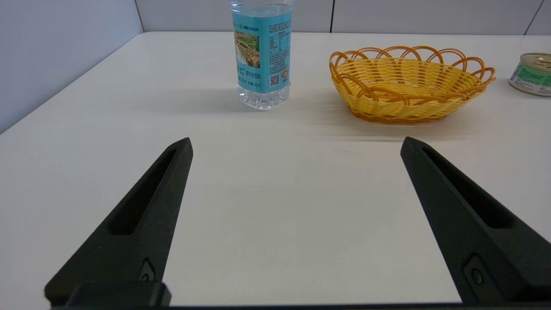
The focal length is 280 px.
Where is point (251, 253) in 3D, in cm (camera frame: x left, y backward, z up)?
(2.0, -19.4, -6.6)

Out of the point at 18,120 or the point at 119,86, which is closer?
the point at 18,120

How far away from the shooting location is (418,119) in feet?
1.047

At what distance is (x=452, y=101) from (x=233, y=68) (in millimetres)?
312

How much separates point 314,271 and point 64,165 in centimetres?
25.3

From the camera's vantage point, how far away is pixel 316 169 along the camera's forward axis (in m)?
0.262

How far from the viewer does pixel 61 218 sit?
0.216 m

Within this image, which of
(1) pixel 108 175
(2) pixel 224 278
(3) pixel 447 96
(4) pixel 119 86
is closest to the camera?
(2) pixel 224 278

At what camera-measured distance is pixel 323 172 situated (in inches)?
10.21

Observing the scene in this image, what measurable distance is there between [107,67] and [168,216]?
46.8cm

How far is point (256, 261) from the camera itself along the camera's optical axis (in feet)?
0.622

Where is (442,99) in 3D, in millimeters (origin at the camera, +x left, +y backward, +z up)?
(-170, -288, 62)

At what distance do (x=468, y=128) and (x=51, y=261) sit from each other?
409 mm

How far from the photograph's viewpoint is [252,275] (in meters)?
0.182

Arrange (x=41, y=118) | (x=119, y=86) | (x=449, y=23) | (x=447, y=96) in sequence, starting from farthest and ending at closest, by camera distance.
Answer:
(x=449, y=23) → (x=119, y=86) → (x=41, y=118) → (x=447, y=96)

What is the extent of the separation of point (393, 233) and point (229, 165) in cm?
15.4

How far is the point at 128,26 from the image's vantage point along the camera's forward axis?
0.555 metres

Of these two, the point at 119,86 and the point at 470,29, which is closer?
the point at 119,86

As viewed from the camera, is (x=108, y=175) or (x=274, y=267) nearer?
(x=274, y=267)

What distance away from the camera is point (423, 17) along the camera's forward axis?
573mm

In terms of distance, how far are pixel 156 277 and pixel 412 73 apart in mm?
382

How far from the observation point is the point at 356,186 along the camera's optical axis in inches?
9.66

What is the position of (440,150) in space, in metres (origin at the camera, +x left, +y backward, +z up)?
(-0.166, -0.285, 0.009)
